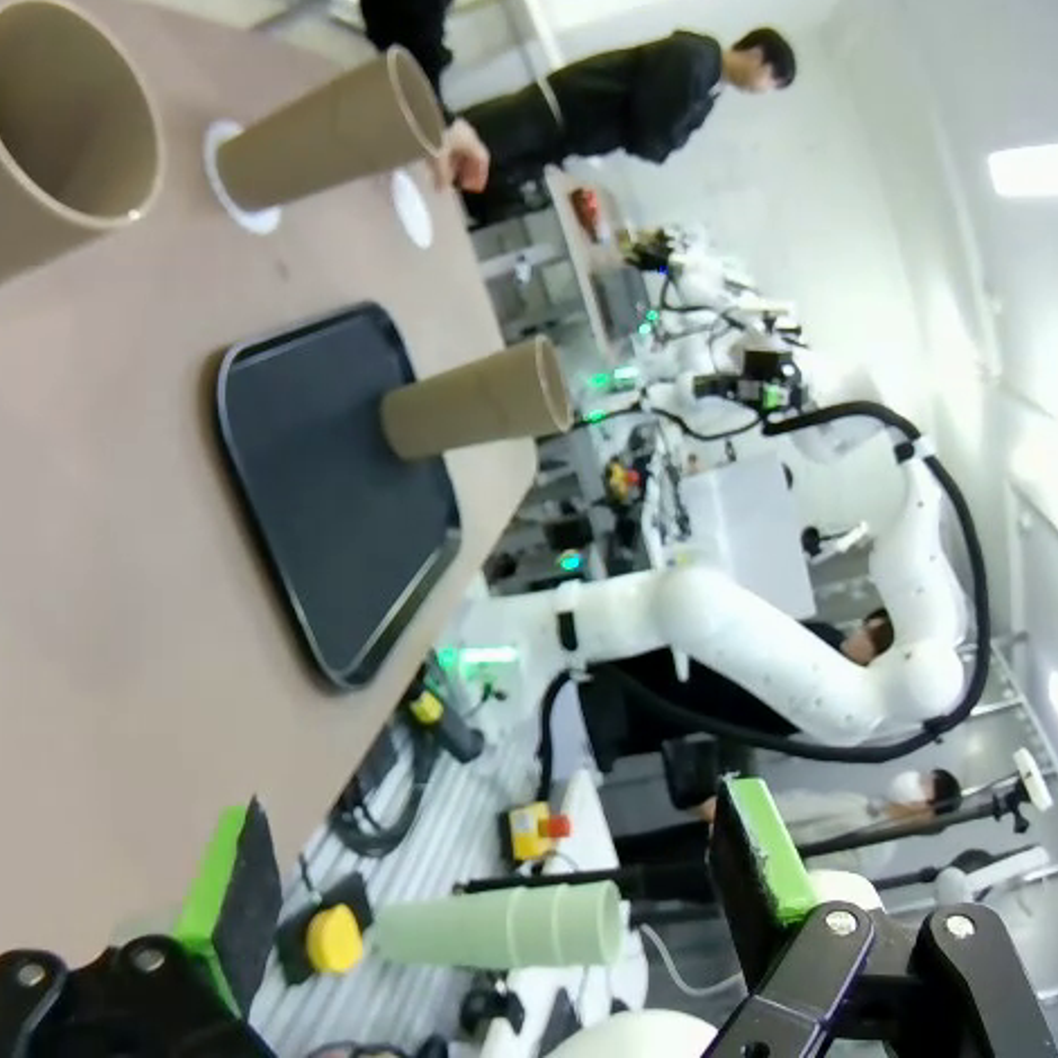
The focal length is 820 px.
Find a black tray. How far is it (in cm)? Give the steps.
Position in the image: (356, 523)
Edges: (291, 331), (396, 638)
Size in the image = sqrt((396 - 291)^2 + (638 - 331)^2) = 324 px
Physical size ≈ 26.1 cm
Depth = focal length * physical size / size in the image = 820 * 26.1 / 324 = 66.1 cm
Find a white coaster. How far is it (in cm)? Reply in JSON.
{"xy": [262, 223], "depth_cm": 61.6}
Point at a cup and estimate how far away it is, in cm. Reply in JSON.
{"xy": [372, 122], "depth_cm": 51.7}
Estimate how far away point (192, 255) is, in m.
0.527
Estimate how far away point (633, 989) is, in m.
1.389
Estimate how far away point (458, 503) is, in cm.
88.8
